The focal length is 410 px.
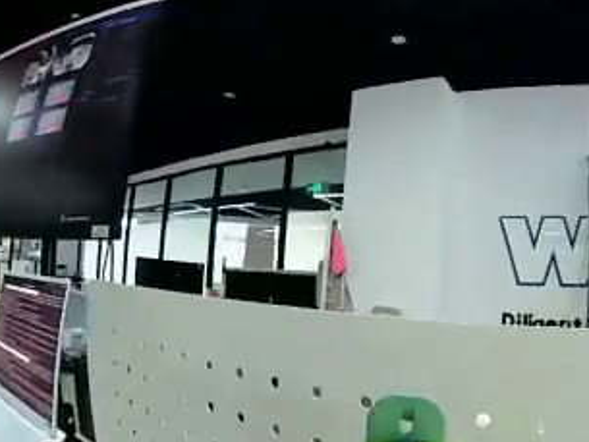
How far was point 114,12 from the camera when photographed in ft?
1.767

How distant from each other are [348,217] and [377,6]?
1459 millimetres

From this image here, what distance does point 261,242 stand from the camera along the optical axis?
14.023 feet

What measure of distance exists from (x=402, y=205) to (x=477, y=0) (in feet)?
4.698

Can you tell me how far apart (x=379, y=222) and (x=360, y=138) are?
26.68 inches

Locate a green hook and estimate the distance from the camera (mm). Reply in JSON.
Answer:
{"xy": [404, 421], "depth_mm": 112}

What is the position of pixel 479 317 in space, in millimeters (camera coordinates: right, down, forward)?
(1169, 617, 2361)

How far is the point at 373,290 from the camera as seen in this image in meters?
2.684

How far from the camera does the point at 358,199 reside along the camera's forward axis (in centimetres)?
287.8

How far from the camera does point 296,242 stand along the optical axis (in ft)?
13.250

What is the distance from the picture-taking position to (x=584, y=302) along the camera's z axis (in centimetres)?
197.2

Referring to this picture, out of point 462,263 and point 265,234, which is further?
point 265,234

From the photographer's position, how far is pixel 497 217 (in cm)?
239.7

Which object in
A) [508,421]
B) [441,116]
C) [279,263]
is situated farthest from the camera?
[279,263]

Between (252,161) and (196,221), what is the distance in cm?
105.5

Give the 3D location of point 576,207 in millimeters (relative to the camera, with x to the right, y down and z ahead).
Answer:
(1721, -117, 2095)

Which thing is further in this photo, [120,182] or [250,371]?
[120,182]

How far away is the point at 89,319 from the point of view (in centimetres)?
33.6
